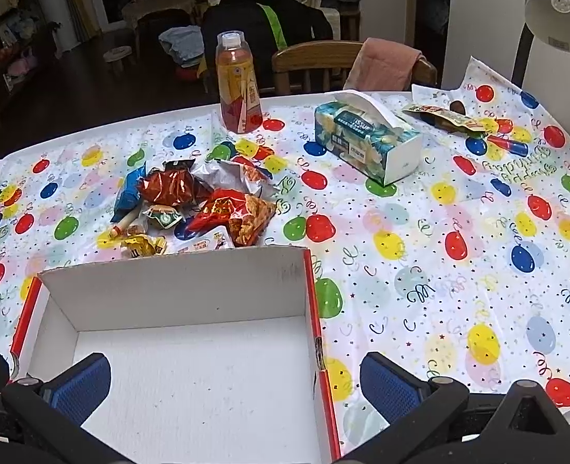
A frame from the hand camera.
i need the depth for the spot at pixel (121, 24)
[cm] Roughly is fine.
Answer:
~423 centimeters.
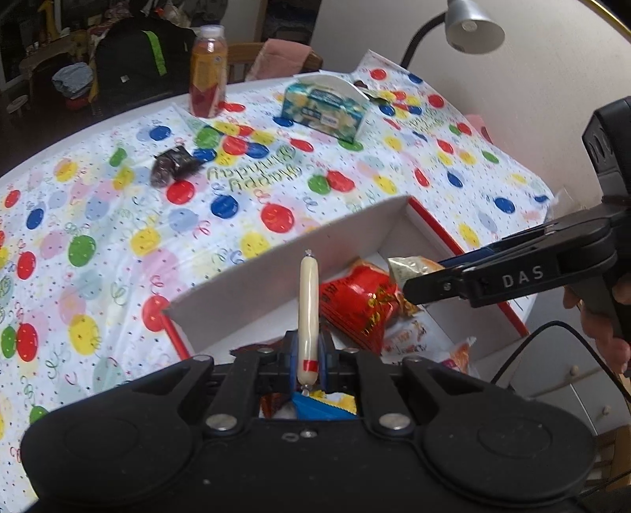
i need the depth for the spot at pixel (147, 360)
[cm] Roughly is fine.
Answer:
~26 centimeters.
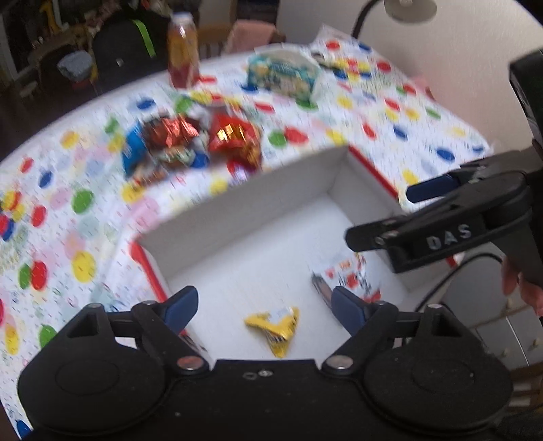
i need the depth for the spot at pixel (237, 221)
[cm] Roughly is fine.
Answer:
~29 centimeters.
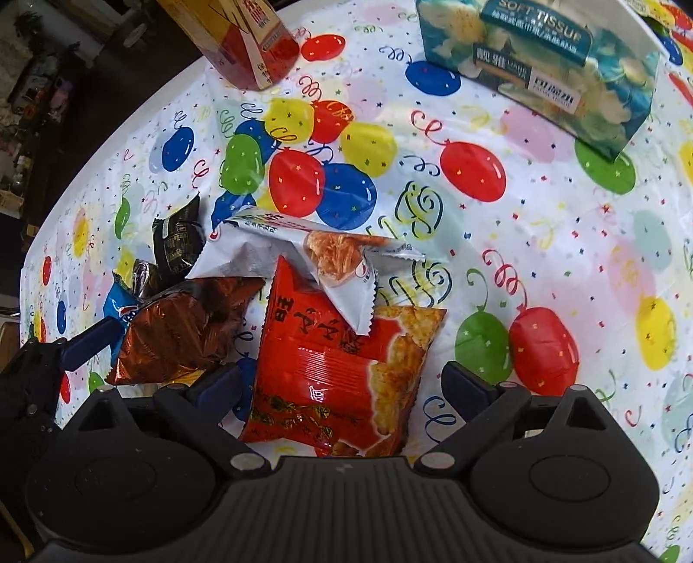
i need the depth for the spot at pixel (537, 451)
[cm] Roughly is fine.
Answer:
~5 centimeters.
